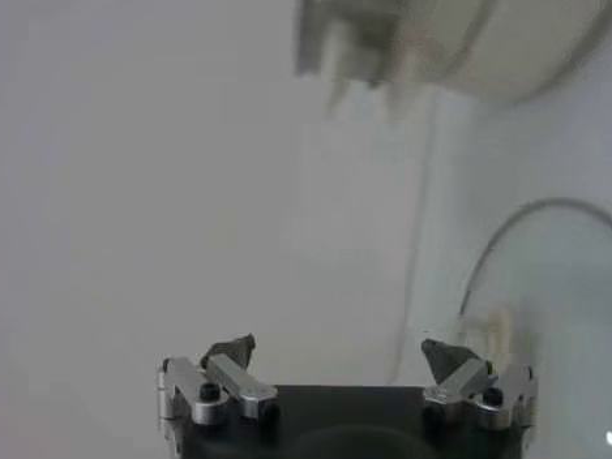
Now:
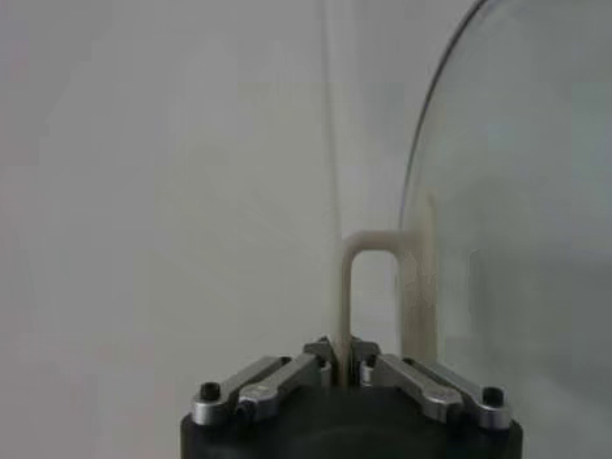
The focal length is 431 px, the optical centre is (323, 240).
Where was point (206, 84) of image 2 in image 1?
[331, 142]
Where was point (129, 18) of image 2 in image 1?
[283, 84]
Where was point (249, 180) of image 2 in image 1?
[349, 222]
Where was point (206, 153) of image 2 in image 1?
[320, 195]
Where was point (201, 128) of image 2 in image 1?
[320, 175]
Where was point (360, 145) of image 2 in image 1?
[445, 220]
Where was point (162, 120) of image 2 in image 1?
[292, 164]
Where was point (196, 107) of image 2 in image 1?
[319, 159]
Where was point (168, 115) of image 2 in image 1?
[298, 161]
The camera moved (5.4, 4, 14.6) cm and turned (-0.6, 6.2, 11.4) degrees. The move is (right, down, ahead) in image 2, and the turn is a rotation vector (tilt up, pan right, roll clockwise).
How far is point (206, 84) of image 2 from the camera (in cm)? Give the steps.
Match in image 1: (331, 142)
Lens distortion: small
With the camera's turn undone = (331, 142) rotated by (0.6, -6.2, -11.4) degrees = (264, 142)
Disparity in x = 264 - 206 = 58 px
Pixels from centre = 264 - 323 = -59 px
Depth = (focal length × move right - pixels from centre × move ahead) / disparity = (431 × 5.4 - (-59) × 14.6) / 58 = (2327.4 - (-861.4)) / 58 = 3188.8 / 58 = 55.0 cm
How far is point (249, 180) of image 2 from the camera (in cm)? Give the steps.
Match in image 1: (349, 222)
Lens distortion: small
With the camera's turn undone = (349, 222) rotated by (0.6, -6.2, -11.4) degrees = (298, 217)
Disparity in x = 298 - 249 = 49 px
Pixels from centre = 298 - 323 = -25 px
Depth = (focal length × move right - pixels from centre × move ahead) / disparity = (431 × 5.4 - (-25) × 14.6) / 49 = (2327.4 - (-365)) / 49 = 2692.4 / 49 = 54.9 cm
